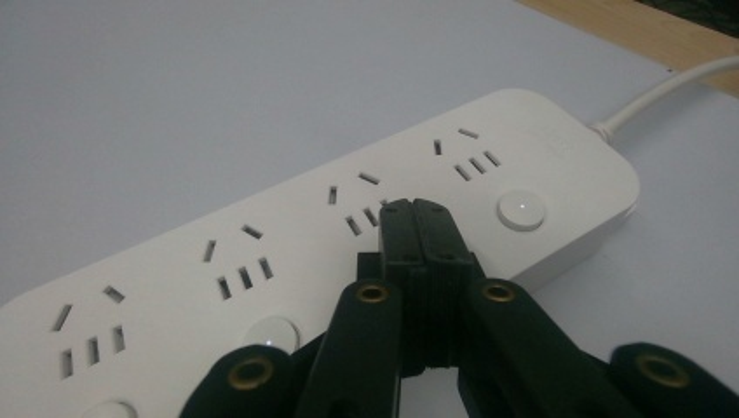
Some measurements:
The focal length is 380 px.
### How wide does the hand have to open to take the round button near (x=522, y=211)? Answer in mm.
15 mm

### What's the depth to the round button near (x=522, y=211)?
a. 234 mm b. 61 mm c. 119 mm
c. 119 mm

